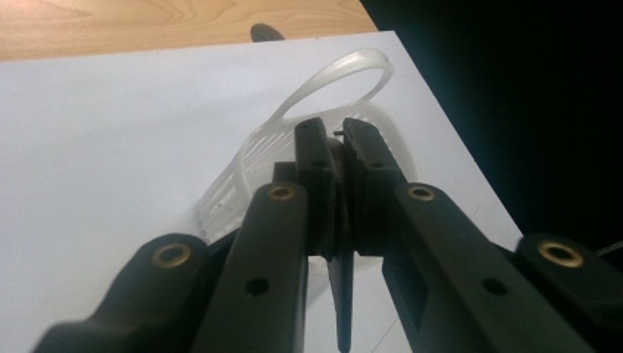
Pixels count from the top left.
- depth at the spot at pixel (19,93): 19.0cm
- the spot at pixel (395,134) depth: 23.9cm
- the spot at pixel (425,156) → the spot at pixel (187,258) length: 40.5cm
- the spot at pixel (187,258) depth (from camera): 6.2cm
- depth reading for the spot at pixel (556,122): 64.7cm
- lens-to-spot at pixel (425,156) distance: 42.4cm
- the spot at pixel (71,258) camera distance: 17.3cm
